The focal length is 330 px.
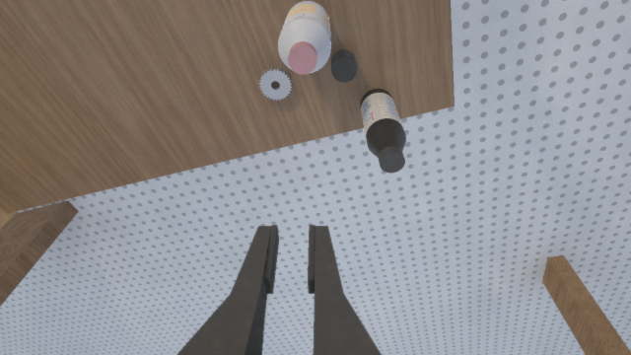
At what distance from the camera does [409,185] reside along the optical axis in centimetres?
148.1

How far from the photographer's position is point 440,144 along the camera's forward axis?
1341mm

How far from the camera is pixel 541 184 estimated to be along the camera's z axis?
146.0 centimetres

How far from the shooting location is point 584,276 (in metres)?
1.864

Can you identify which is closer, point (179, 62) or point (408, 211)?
point (179, 62)

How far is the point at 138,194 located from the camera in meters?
1.552

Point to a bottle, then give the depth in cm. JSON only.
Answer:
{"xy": [306, 37], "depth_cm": 34.6}

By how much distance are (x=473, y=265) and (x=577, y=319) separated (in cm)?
48.9

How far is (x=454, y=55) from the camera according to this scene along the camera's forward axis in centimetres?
112.0

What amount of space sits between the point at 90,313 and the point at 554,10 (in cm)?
294.4

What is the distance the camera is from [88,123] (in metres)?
0.548

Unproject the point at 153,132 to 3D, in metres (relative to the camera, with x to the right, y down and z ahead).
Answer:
(-0.272, -0.075, 0.556)

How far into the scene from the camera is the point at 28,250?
53.72 inches

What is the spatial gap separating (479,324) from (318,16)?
8.012ft

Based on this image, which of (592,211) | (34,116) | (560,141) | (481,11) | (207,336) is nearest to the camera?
(207,336)

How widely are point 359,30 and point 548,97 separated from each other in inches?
43.21

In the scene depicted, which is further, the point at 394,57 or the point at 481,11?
the point at 481,11

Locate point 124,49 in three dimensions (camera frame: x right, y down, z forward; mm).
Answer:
(-271, -181, 471)

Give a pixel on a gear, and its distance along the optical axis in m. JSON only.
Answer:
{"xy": [278, 77], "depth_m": 0.477}

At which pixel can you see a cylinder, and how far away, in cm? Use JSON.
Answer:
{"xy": [343, 65], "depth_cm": 44.6}
